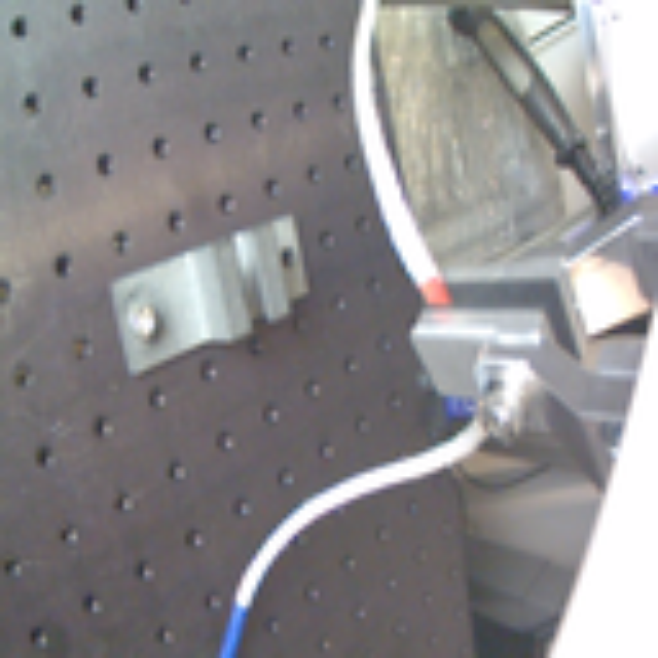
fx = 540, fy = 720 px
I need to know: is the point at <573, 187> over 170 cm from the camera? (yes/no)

no

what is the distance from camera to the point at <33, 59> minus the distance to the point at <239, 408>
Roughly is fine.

about -6 cm

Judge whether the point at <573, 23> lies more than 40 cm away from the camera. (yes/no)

yes

